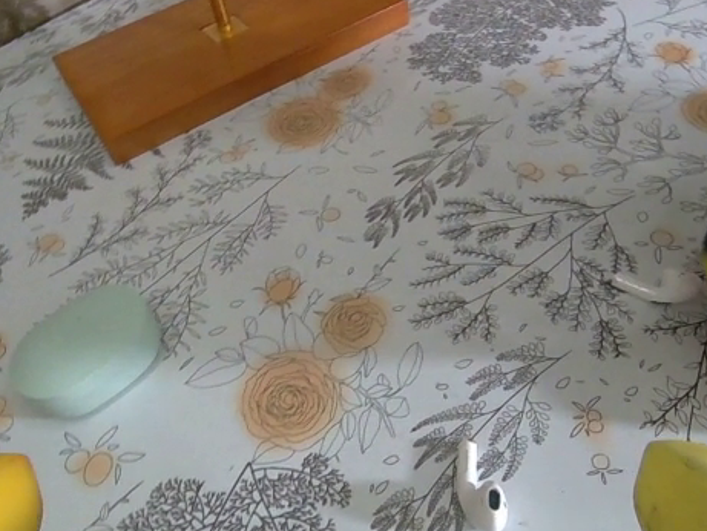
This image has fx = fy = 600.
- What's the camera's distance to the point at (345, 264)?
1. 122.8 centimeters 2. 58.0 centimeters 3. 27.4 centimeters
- 3.
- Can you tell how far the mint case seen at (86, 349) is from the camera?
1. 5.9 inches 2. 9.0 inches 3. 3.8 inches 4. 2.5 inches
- 2.
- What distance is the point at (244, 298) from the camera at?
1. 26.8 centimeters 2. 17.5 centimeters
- 1.
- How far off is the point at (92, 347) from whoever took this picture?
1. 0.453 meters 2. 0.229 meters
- 2.
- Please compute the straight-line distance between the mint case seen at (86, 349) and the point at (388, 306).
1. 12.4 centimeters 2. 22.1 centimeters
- 1.
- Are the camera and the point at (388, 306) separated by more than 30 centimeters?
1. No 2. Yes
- 1.
